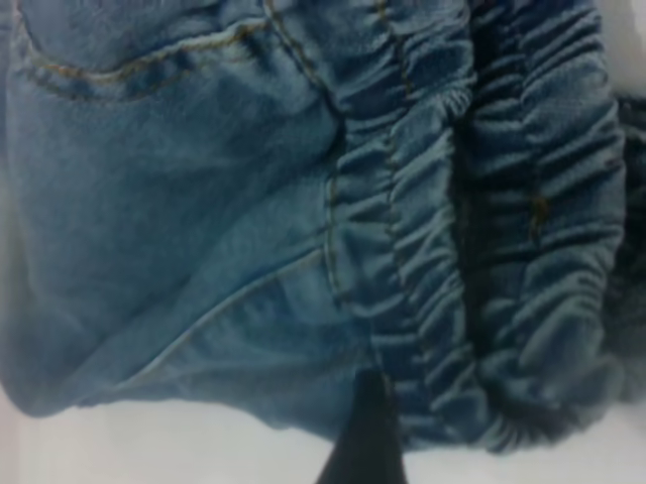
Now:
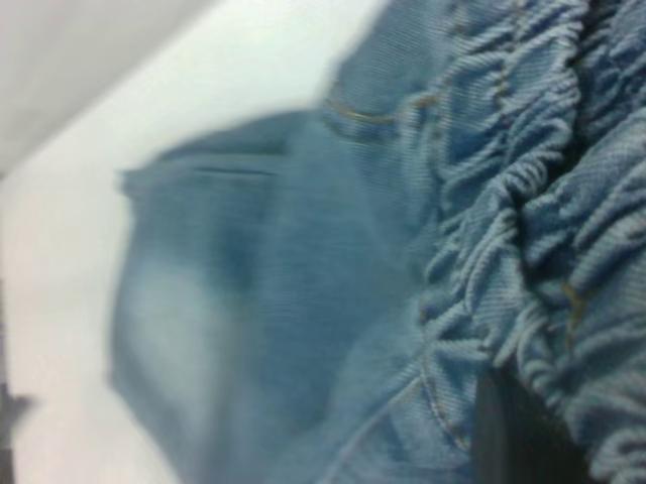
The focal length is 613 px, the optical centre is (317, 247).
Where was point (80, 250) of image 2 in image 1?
out of view
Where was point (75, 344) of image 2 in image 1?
out of view
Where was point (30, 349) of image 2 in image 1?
out of view
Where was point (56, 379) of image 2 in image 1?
out of view
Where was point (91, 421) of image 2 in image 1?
out of view
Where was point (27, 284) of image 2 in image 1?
out of view
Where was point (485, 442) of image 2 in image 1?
on the gripper
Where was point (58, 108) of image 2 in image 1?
out of view
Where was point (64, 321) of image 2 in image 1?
out of view
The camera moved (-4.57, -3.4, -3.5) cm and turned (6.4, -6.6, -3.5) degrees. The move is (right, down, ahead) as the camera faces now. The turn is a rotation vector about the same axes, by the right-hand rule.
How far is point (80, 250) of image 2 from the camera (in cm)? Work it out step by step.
In image 1: out of view, so can't triangulate
Estimated depth: about 67.0 cm
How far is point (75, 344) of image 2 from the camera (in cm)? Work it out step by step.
In image 1: out of view, so can't triangulate
Estimated depth: about 68.6 cm
